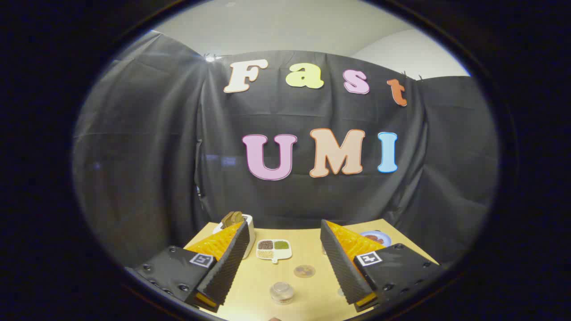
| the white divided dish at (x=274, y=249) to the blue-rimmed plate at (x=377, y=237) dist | 524 millimeters. |
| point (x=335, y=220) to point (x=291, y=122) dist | 749 millimeters. |
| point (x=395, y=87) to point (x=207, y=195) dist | 1667 millimeters. |
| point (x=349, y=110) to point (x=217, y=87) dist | 865 millimeters. |
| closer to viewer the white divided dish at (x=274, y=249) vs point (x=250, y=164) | The white divided dish at (x=274, y=249). |
